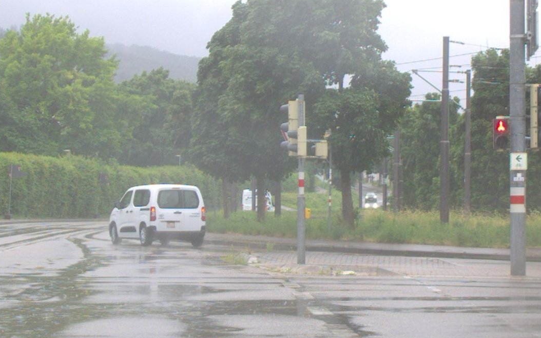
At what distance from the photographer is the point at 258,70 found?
52886 millimetres

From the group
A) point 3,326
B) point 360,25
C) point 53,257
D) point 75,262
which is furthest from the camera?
point 360,25

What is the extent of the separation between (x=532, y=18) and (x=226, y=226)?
31328 mm

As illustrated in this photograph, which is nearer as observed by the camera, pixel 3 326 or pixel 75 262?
pixel 3 326

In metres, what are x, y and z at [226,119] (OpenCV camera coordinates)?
(-1.60, -1.77, 64.20)

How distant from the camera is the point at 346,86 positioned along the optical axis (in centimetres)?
5293

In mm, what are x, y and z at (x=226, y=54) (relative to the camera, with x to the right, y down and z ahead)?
(-1608, -4159, 64395)

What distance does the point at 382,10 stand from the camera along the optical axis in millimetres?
53740

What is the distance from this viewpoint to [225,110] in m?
63.8

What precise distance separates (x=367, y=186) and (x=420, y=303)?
32738mm

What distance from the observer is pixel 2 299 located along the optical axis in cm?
2311

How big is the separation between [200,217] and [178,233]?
79 cm

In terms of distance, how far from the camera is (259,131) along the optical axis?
5454 centimetres

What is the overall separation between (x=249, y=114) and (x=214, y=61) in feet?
38.8

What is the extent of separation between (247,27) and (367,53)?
12.0m

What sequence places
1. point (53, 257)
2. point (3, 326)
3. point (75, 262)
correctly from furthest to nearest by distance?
point (53, 257), point (75, 262), point (3, 326)

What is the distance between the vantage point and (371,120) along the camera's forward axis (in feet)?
171

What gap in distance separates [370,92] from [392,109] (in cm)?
98

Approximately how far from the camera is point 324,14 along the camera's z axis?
5301 cm

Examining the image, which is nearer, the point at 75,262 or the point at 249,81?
the point at 75,262

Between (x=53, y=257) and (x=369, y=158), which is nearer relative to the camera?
(x=53, y=257)

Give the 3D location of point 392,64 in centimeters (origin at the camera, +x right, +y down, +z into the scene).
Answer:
(383, -325, 5566)

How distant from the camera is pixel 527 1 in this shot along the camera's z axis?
105 ft
